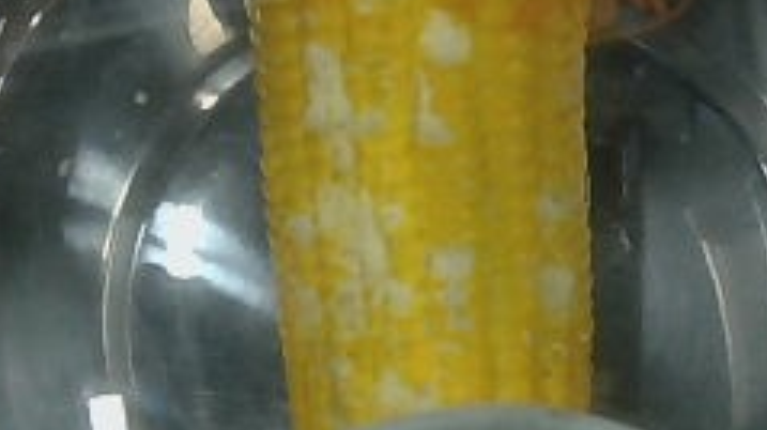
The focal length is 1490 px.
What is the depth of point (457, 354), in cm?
21.9
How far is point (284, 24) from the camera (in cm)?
21.5
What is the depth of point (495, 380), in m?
0.222
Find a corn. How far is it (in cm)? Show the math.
Location: (418, 8)
Opposite edges: (261, 139), (581, 118)
Span in the image = √((581 − 261)² + (139 − 118)²) = 321 px
Physical span ≈ 4.8 cm
Depth = focal length × physical span / span in the image = 1490 × 4.8 / 321 = 22.3 cm
